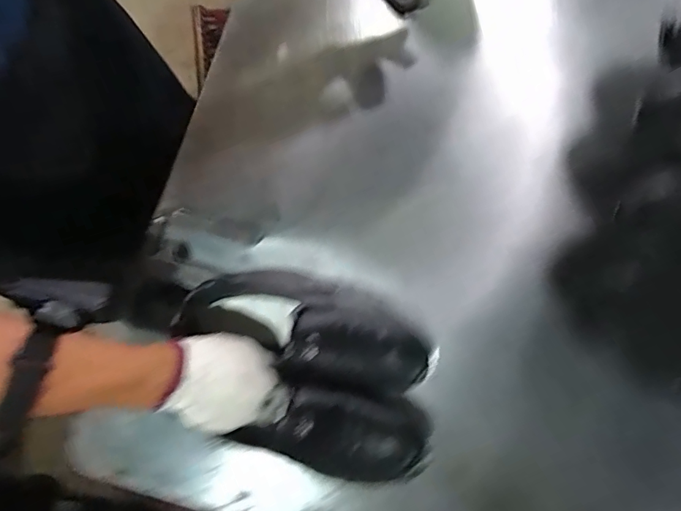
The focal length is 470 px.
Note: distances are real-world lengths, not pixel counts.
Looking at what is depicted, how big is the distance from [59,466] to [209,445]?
2.767ft

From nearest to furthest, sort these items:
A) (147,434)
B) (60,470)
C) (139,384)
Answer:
(139,384) < (147,434) < (60,470)

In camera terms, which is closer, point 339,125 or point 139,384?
point 139,384

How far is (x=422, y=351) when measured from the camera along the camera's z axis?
54.3cm

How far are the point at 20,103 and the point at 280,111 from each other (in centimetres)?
31.6

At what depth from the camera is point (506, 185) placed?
3.825 ft

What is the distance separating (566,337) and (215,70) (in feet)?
1.878

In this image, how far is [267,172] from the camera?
0.669 metres

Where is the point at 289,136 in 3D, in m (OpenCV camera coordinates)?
(-0.072, -0.168, 0.665)

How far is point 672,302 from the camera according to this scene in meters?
0.537

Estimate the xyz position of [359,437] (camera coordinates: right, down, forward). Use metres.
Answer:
(0.020, 0.196, 0.509)

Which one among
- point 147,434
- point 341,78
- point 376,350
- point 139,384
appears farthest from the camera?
point 341,78

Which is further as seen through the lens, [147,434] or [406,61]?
[406,61]

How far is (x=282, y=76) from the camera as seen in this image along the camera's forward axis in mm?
661

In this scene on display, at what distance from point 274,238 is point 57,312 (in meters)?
0.304

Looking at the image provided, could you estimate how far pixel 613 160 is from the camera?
2.303ft

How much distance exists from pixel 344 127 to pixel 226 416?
15.71 inches

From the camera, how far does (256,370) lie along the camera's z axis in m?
0.465

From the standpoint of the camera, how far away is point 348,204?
644mm

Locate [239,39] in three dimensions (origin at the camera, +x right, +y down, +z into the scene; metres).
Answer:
(-0.142, -0.305, 0.664)

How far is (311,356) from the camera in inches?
18.70

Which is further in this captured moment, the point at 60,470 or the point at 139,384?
the point at 60,470

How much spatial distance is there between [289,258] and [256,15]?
342 millimetres
